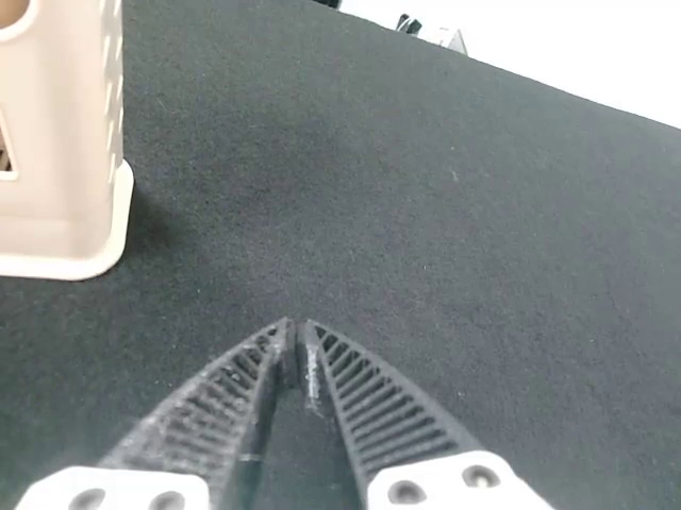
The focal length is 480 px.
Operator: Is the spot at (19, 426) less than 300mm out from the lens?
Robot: Yes.
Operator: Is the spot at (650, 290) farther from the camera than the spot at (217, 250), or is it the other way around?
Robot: The spot at (650, 290).
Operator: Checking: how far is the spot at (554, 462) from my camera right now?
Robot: About 201mm.
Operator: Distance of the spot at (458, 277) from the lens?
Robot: About 243mm.
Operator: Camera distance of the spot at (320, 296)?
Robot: About 213mm.
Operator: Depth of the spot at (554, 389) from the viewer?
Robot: About 222mm.
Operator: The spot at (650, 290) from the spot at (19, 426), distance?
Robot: About 313mm.
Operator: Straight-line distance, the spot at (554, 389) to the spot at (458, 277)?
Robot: About 66mm.
